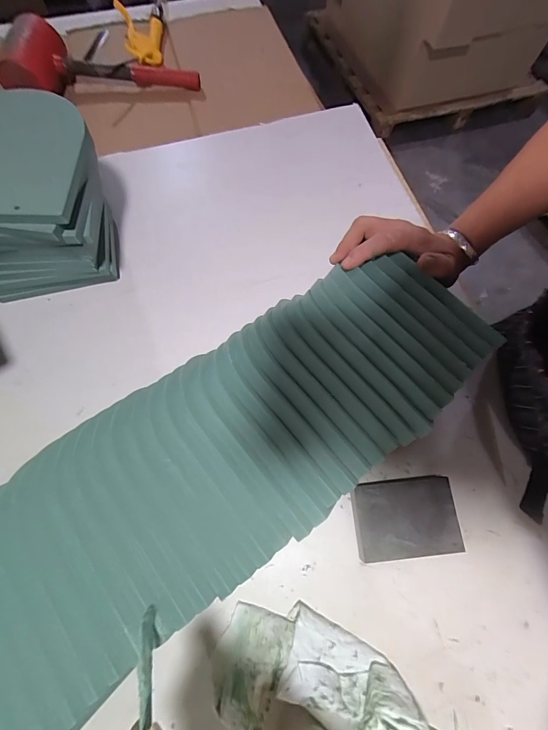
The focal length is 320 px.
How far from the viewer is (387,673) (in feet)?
0.928

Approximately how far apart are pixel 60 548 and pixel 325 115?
0.681 metres

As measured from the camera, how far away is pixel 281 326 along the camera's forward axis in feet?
0.930

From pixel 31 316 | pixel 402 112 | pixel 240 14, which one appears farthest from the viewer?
pixel 402 112

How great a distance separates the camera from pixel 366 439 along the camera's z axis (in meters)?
0.247

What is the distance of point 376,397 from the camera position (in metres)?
0.260

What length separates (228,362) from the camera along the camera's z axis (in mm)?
274

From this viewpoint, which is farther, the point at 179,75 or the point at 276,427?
the point at 179,75

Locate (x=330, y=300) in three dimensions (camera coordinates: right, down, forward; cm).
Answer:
(5.4, -6.1, 29.7)

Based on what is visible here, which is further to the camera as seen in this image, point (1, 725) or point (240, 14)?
point (240, 14)

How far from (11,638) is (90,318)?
1.039 feet

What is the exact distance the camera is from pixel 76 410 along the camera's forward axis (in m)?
0.379

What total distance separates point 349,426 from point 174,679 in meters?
0.282

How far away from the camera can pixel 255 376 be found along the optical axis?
10.41 inches

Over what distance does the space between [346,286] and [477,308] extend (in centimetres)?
164.8

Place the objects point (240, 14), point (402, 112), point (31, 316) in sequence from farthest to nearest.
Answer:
point (402, 112), point (240, 14), point (31, 316)

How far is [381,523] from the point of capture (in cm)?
31.6

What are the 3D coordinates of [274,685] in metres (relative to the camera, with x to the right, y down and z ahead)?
(0.002, 0.277, 0.283)

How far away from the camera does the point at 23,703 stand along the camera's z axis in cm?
19.7

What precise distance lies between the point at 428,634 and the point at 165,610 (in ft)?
0.854

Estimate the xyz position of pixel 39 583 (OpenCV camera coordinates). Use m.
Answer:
(-0.153, 0.143, 0.218)

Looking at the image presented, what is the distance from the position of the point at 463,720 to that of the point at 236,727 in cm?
20.2

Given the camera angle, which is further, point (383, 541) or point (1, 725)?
point (383, 541)
